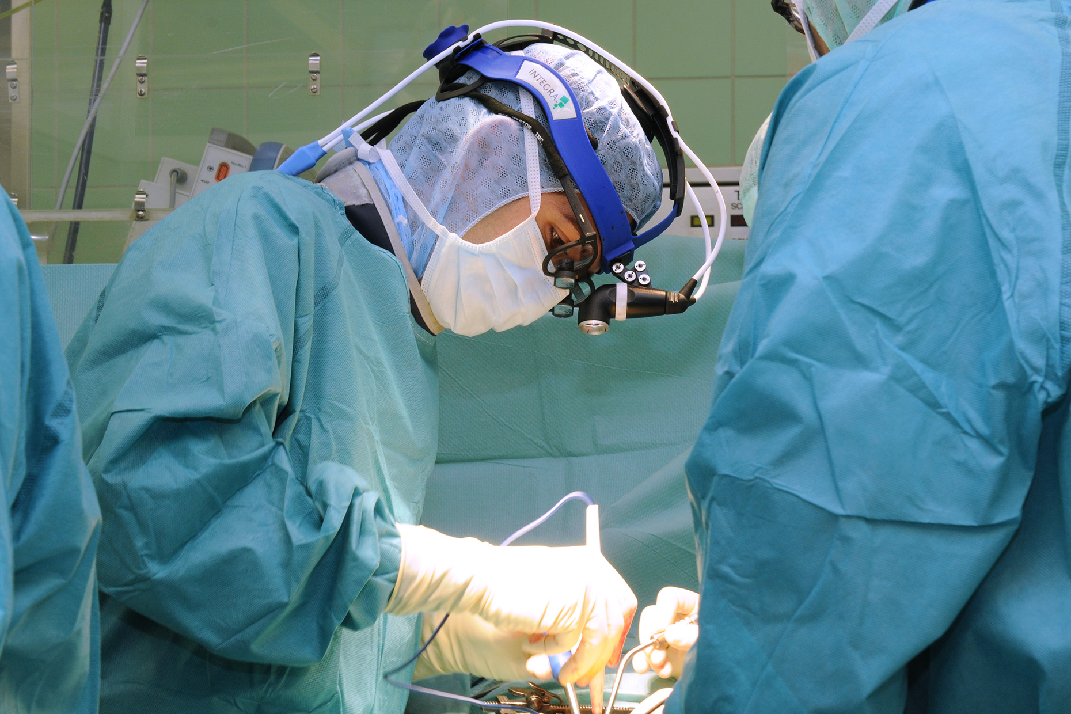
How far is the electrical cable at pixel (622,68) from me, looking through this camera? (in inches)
47.5
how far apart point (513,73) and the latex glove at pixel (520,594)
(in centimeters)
42.9
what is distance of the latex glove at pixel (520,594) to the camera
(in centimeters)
109.3
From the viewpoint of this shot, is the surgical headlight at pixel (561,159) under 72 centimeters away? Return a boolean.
False
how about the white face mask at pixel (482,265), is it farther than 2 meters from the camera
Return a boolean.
False
